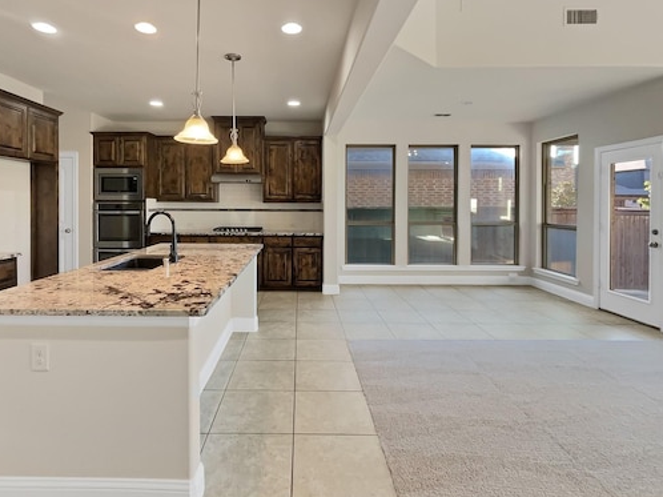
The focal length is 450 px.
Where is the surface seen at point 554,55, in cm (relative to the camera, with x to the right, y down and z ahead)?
(213, -185, 449)

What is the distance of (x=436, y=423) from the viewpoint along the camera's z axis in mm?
2638

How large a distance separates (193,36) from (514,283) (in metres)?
6.12

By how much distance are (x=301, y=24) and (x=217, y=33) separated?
2.30 ft

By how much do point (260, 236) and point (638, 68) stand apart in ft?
16.0

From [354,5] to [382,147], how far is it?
448cm

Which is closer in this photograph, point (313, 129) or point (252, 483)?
point (252, 483)

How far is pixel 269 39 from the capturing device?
3685mm

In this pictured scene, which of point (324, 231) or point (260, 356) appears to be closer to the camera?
point (260, 356)

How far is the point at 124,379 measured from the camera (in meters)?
1.78

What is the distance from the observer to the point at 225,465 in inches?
84.0

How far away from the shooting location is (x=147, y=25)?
334 centimetres

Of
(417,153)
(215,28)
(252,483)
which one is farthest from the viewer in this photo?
(417,153)

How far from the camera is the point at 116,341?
70.2 inches

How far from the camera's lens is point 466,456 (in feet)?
7.51

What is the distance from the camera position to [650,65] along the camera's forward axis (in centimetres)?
448

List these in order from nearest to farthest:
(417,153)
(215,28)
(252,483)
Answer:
(252,483)
(215,28)
(417,153)

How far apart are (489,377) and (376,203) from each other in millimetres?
4559

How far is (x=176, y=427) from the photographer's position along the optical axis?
1800 mm

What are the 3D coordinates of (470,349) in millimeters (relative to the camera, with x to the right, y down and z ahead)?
(1214, 892, 4033)

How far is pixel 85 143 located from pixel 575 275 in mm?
7262

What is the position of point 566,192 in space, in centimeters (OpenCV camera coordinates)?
(339, -81, 678)

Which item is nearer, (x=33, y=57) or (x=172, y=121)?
(x=33, y=57)
